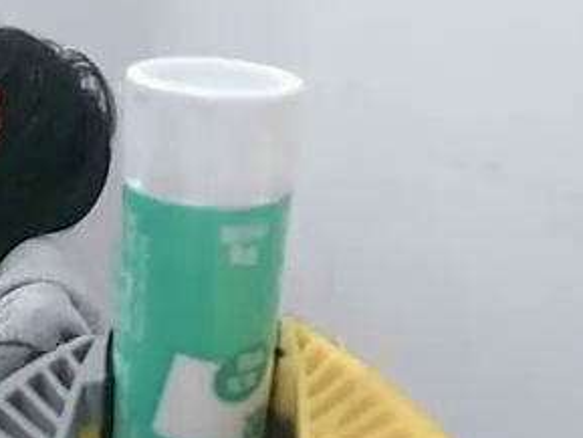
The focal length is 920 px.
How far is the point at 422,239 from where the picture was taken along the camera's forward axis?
42.07 inches

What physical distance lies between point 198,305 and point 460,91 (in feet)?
3.139

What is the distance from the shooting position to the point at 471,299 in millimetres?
1009

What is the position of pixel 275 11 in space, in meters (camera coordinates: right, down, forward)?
(-0.022, -0.303, 1.321)

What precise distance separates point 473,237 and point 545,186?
10.6cm

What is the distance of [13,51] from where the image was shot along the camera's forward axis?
66.8 centimetres

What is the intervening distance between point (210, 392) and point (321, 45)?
1145 mm

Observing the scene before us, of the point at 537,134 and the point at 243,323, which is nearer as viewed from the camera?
the point at 243,323

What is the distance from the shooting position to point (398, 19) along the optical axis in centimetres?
111.5

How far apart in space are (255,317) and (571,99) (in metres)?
0.861

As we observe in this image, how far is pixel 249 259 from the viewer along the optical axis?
0.108 m

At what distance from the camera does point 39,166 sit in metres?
0.664

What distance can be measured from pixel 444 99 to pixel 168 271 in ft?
3.181

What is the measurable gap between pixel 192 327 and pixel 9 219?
586 mm

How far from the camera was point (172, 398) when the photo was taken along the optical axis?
11.2cm

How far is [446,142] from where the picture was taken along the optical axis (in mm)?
1045

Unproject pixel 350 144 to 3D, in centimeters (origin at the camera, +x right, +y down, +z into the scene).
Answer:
(7.4, -9.5, 117.4)

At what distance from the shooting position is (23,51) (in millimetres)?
672

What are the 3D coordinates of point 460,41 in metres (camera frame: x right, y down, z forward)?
(0.189, -0.199, 1.034)
